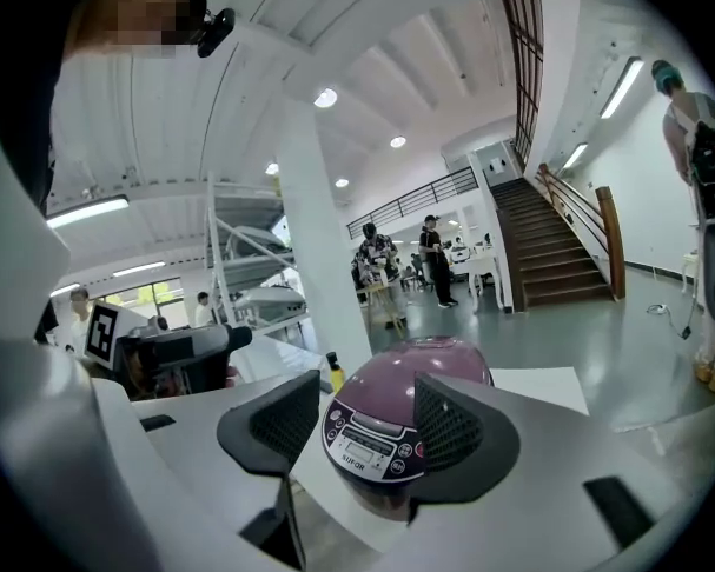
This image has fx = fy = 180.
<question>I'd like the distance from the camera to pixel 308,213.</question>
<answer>0.98 meters.</answer>
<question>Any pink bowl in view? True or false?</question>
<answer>False.</answer>
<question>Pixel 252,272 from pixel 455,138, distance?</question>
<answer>7.65 meters.</answer>
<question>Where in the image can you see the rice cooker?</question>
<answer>383,426</answer>
